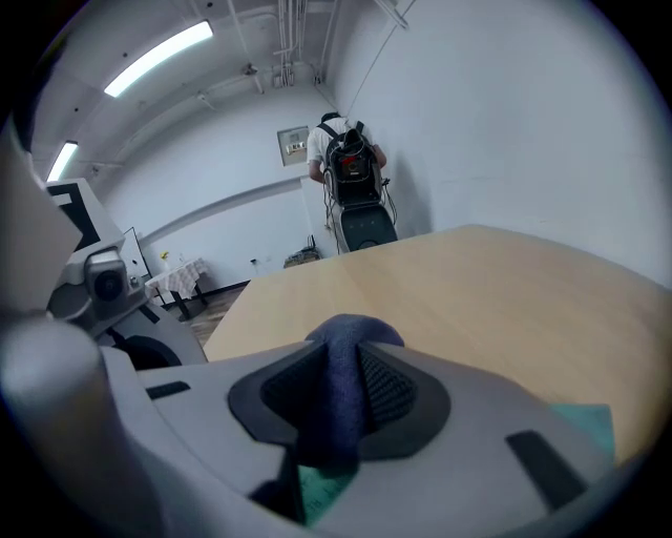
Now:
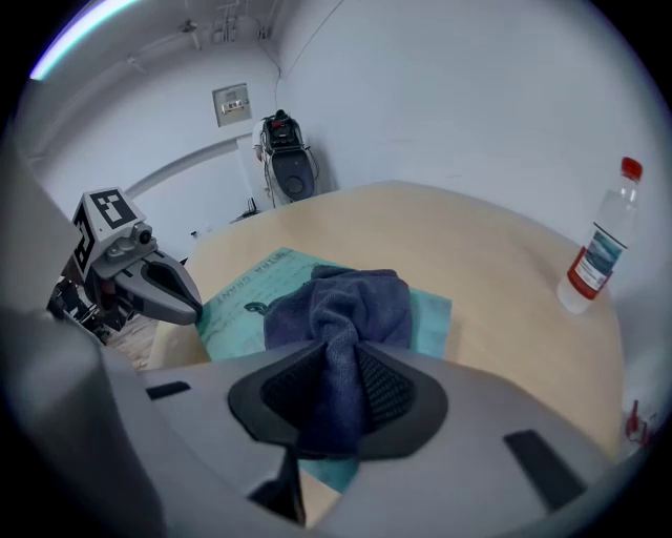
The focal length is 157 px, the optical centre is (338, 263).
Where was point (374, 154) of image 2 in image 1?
[447, 195]
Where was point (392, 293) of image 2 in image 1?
moved
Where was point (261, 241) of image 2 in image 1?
[330, 310]
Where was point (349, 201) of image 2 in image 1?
[438, 255]
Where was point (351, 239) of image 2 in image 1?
[475, 332]
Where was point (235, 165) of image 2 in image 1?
[298, 203]
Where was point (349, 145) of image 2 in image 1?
[416, 185]
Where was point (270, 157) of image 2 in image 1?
[333, 196]
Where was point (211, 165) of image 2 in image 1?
[275, 201]
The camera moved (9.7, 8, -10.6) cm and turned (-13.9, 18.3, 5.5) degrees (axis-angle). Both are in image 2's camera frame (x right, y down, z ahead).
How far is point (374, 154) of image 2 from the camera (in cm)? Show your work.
Match in image 1: (447, 195)
Lens distortion: too large to triangulate
Depth by eye ≈ 92.2 cm
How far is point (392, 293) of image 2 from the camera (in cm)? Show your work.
Match in image 1: it moved, so can't triangulate
Depth by eye ≈ 12.8 cm
